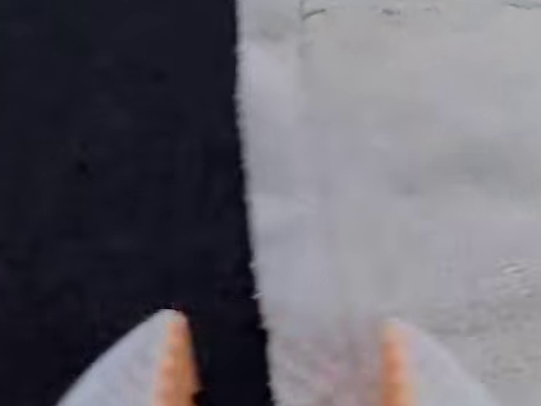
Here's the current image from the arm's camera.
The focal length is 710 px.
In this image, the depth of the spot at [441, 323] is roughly 11.8 centimetres.
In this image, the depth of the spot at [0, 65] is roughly 14.2 centimetres.
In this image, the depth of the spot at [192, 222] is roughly 12.4 centimetres.
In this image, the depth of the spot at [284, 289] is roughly 11.9 centimetres.
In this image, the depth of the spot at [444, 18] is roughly 14.9 centimetres.
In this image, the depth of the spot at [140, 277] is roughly 11.9 centimetres.
